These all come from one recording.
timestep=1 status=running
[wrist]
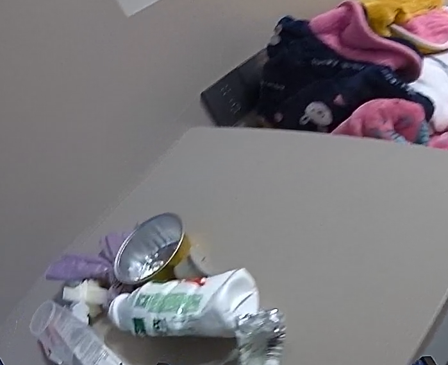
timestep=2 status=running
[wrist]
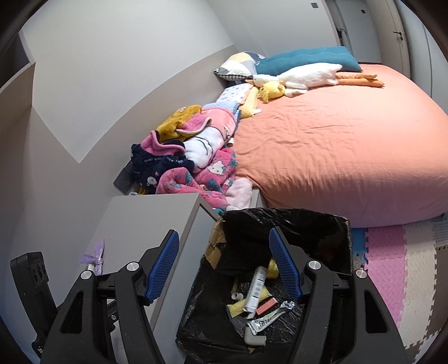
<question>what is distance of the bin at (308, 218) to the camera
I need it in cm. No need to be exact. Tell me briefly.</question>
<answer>It's about 33 centimetres away.</answer>
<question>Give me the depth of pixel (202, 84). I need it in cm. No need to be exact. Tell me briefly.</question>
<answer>Its depth is about 123 centimetres.</answer>
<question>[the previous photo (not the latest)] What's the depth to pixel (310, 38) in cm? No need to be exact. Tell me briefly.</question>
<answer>Depth: 58 centimetres.</answer>
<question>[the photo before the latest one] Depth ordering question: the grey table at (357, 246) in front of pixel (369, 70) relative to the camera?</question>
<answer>yep</answer>
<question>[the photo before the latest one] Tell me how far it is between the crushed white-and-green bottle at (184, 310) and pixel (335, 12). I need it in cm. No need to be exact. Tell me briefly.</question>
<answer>Around 50 centimetres.</answer>
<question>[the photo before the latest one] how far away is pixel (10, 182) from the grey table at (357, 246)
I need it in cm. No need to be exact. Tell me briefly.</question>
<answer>They're about 45 centimetres apart.</answer>
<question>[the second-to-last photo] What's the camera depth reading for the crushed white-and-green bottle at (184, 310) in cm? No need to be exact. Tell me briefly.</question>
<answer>27 centimetres or so.</answer>
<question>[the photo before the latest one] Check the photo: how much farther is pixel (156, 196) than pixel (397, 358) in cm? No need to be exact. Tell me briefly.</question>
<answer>Pixel (156, 196) is farther by 33 centimetres.</answer>
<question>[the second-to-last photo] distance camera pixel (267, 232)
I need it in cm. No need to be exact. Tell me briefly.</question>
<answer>Maybe 35 centimetres.</answer>
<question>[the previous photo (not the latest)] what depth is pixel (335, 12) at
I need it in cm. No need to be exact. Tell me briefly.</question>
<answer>Close to 56 centimetres.</answer>
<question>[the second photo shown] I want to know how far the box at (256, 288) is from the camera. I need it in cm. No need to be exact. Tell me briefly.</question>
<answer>42 centimetres.</answer>
